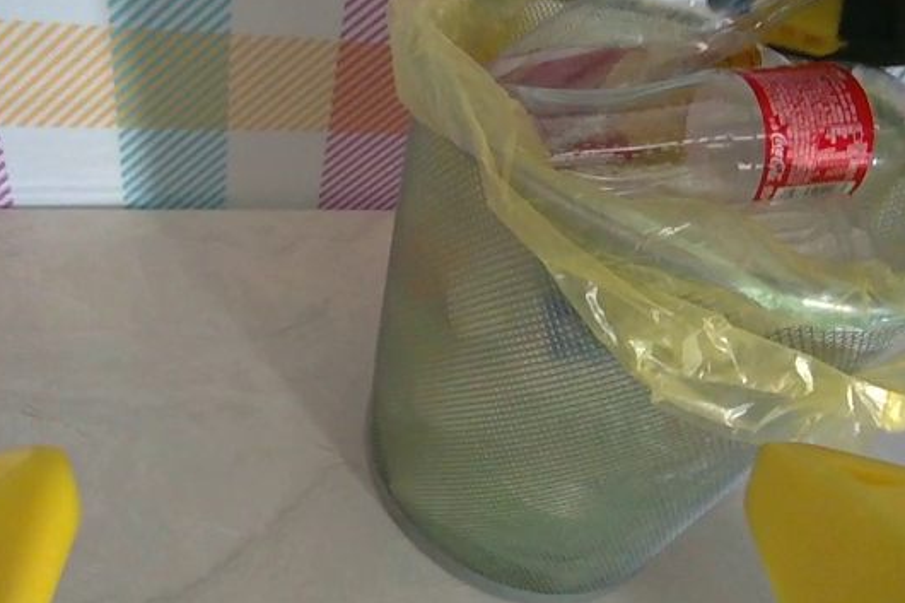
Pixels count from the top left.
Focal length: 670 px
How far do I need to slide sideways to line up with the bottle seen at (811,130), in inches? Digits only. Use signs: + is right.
6.1
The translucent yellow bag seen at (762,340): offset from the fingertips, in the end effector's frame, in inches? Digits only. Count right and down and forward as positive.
(4.4, 2.0, 4.1)
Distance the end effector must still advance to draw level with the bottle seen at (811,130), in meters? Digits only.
0.176
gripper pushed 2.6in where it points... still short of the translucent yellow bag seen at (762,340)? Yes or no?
Yes.
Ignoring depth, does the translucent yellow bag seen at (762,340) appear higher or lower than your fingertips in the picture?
Higher.
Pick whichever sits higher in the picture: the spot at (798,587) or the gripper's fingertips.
The gripper's fingertips.
